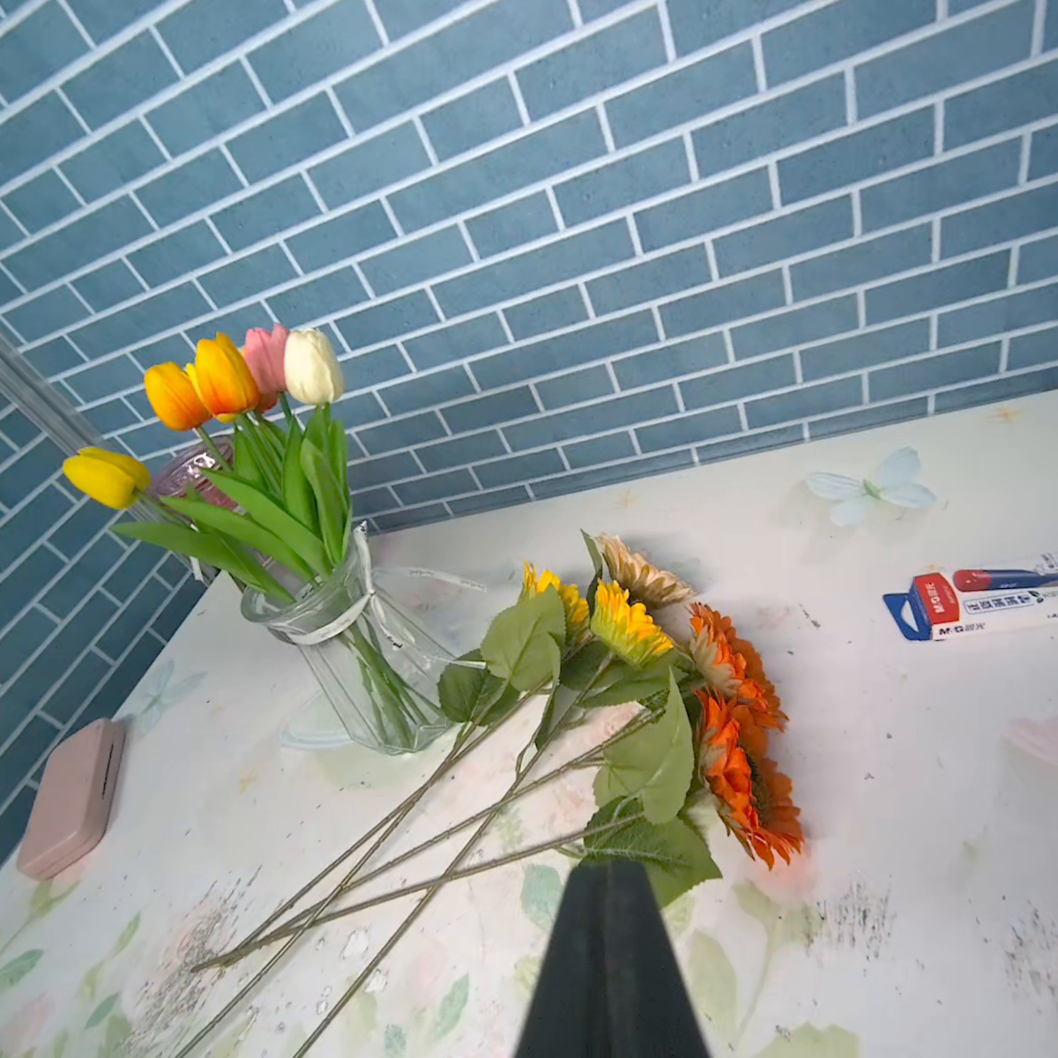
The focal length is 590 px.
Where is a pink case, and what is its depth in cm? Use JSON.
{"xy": [76, 787], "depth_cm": 61.1}
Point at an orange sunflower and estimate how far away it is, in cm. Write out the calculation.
Location: (728, 659)
Endpoints: (691, 620), (784, 727)
Span in the image = √((784 - 691)² + (727 - 620)²) = 142 px
True span ≈ 9.6 cm
Depth = focal length · true span / span in the image = 590 · 9.6 / 142 = 39.9 cm
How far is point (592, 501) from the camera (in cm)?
69.2
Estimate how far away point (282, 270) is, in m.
0.615
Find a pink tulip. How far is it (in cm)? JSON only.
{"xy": [264, 343], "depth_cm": 40.2}
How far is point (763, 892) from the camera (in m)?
0.366
